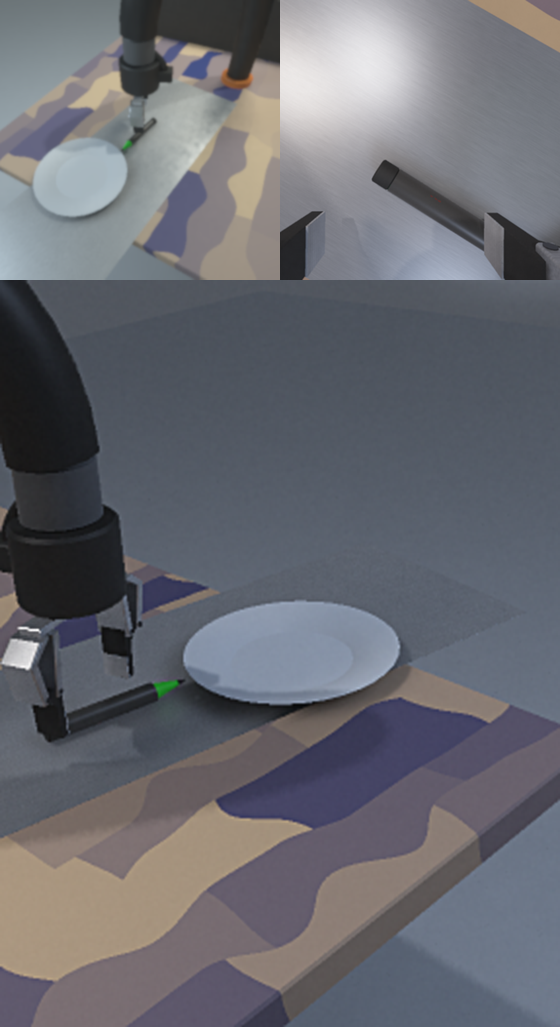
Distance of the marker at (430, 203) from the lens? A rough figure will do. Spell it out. one hundred twenty-two millimetres
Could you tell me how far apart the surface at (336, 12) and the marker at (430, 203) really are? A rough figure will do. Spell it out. one hundred fifty-three millimetres
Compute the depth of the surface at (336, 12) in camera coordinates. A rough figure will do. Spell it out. one hundred thirty-nine millimetres
